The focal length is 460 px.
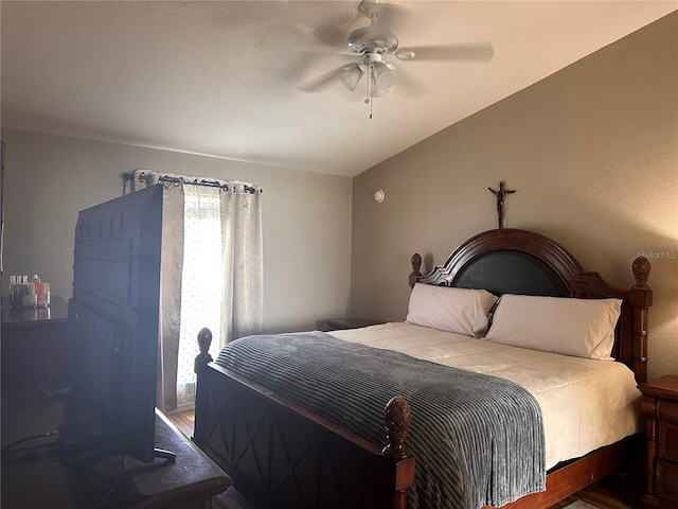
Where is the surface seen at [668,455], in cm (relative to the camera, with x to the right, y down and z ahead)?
(172, 105, 238)

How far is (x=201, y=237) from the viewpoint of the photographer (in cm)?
404

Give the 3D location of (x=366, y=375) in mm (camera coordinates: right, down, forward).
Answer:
(131, 589, 2211)

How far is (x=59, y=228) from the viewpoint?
340cm

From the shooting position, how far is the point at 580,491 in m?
2.64

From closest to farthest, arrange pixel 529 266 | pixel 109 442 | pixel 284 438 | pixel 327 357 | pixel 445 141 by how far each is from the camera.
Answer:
pixel 109 442, pixel 284 438, pixel 327 357, pixel 529 266, pixel 445 141

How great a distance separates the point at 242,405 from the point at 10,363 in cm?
113

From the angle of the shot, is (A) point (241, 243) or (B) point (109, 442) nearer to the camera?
(B) point (109, 442)

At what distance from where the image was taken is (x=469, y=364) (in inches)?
99.4

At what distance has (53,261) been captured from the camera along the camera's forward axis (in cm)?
337

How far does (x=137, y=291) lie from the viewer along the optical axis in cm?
85

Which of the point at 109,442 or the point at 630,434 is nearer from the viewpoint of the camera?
the point at 109,442

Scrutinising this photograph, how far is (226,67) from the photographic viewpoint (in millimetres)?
2754

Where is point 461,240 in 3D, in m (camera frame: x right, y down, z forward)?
(1.08, -0.13, 4.02)

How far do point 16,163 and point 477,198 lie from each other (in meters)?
3.55

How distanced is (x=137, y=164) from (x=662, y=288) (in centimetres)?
389

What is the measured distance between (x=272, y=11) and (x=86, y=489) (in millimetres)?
2199

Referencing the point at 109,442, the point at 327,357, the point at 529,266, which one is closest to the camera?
the point at 109,442

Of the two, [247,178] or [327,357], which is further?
[247,178]

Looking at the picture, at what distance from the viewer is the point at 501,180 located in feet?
12.2

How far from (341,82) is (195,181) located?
1779mm

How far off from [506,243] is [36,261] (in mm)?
3507

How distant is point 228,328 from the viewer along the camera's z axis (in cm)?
416
